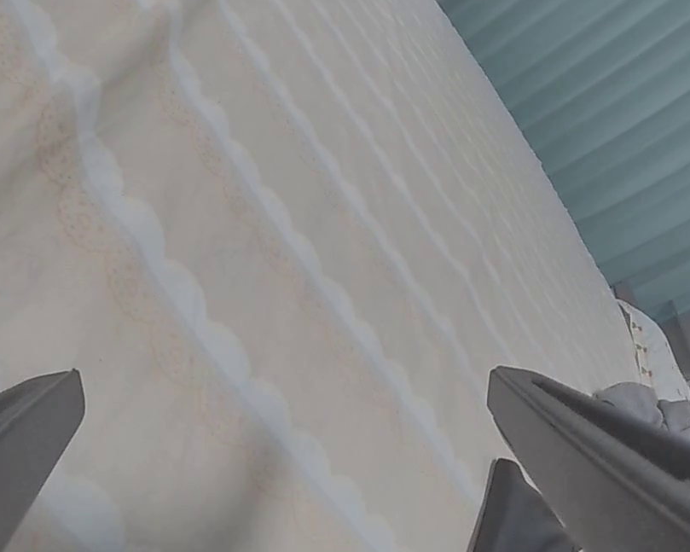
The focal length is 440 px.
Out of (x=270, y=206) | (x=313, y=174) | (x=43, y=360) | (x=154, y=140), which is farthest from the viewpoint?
(x=313, y=174)

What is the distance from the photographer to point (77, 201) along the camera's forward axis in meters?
0.133

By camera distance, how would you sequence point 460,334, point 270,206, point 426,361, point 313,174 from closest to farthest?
point 270,206
point 313,174
point 426,361
point 460,334

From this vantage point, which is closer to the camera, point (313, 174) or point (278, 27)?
point (313, 174)

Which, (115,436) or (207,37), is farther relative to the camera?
(207,37)

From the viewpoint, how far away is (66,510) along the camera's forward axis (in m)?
0.104

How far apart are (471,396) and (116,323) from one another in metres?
0.254

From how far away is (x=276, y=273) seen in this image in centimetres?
20.6

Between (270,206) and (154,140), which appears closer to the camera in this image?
(154,140)

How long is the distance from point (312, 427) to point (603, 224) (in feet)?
5.689

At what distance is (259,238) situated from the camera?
204 millimetres

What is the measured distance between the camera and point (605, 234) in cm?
160.5

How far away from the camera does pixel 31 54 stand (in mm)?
128

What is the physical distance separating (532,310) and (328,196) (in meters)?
0.364

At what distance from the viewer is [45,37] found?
0.135m

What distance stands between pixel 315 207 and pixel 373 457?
0.134 m

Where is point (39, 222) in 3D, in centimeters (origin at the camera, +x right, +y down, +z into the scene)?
(-9.6, -1.3, 12.0)

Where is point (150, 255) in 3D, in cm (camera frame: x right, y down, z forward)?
(-7.0, -0.5, 15.3)

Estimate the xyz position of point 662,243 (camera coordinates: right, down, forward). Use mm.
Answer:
(1224, -64, 1549)

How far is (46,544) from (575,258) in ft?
3.575

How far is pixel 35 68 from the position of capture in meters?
0.128

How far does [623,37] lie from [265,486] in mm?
1673

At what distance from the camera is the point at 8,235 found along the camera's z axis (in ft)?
0.362
